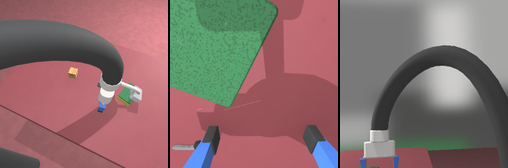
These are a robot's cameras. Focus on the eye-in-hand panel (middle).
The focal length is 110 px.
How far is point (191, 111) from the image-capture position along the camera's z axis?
0.107 meters

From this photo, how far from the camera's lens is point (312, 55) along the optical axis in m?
0.084

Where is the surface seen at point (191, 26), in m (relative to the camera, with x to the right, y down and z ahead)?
(-0.026, -0.024, 0.047)

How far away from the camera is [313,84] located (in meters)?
0.096

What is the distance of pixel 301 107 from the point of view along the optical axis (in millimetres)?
108

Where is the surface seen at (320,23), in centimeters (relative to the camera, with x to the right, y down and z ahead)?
(4.4, -4.0, 7.4)

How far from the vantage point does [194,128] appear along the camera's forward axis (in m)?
0.118

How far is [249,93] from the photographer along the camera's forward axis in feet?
0.324

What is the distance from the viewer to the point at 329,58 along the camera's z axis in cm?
8.6

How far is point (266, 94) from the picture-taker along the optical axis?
10.0cm

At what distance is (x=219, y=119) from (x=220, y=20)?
0.309 feet

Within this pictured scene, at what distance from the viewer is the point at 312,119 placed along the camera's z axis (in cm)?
11.6

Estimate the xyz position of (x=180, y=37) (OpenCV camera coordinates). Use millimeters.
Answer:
(-33, -21, 49)
